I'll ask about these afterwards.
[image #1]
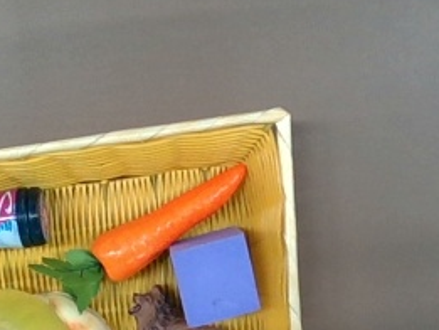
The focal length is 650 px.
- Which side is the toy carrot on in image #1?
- Left.
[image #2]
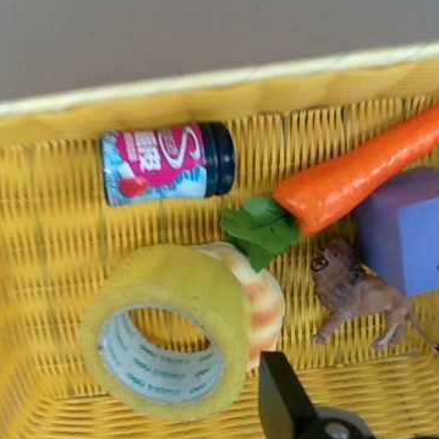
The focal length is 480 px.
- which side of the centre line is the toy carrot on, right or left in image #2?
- Right.
